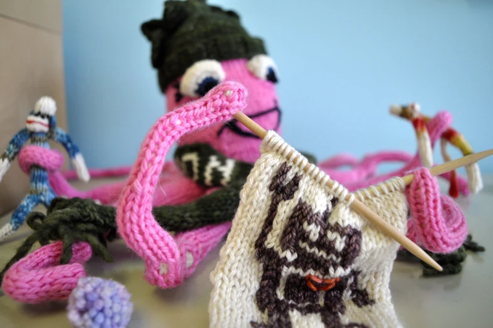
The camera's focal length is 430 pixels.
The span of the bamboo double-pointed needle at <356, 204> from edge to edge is 0.6 centimeters.
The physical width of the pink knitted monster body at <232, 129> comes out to 9.2 centimeters.
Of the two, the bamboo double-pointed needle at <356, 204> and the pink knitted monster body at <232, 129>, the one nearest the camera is the bamboo double-pointed needle.
